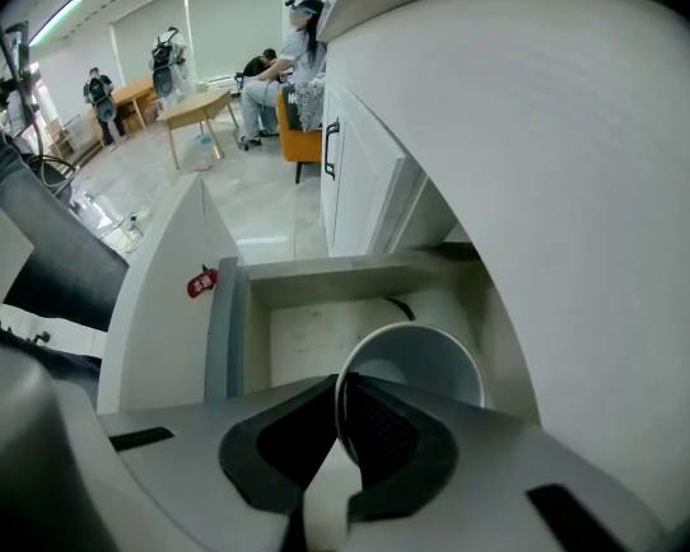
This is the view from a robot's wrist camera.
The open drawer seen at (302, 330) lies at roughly 174 millimeters from the camera.
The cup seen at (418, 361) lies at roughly 121 millimeters from the camera.
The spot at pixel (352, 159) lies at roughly 240 millimeters from the camera.
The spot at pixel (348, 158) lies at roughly 262 millimeters from the camera.
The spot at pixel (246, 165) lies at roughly 1175 millimeters from the camera.
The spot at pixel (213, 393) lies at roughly 78 millimeters from the camera.
